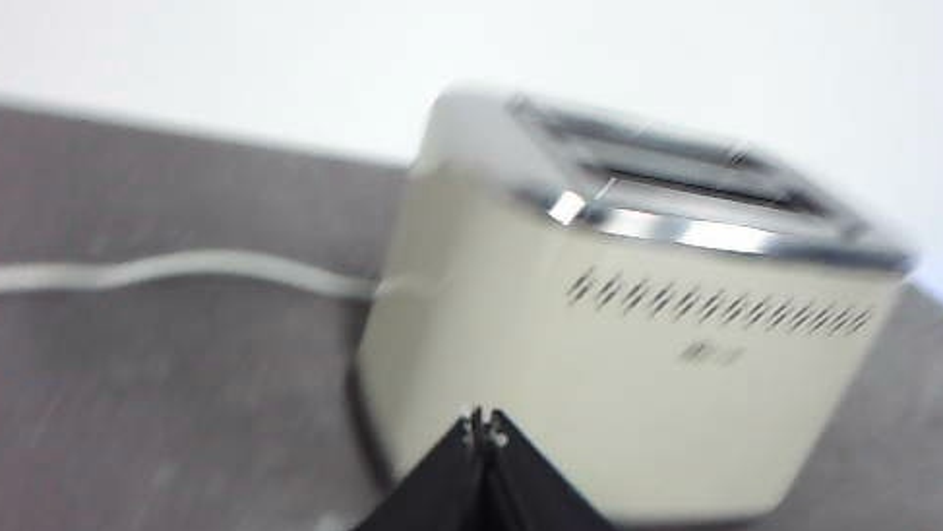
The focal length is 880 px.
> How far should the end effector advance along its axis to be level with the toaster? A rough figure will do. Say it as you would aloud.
Two hundred thirty-nine millimetres
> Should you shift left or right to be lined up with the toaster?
Right
